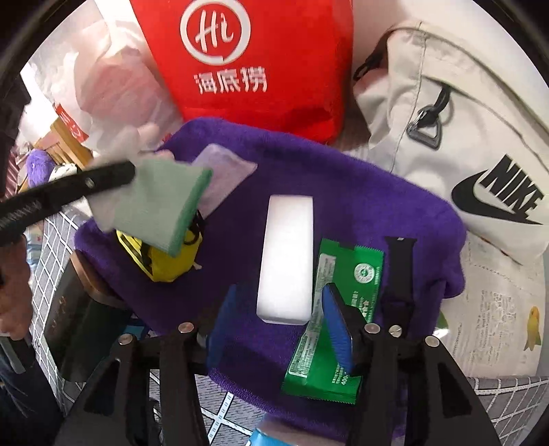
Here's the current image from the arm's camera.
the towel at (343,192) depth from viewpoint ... 0.19 m.
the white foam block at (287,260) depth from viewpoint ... 0.12 m.
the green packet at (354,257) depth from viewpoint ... 0.17 m.
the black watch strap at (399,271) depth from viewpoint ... 0.16 m.
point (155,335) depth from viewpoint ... 0.15 m.
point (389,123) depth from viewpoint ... 0.16 m.
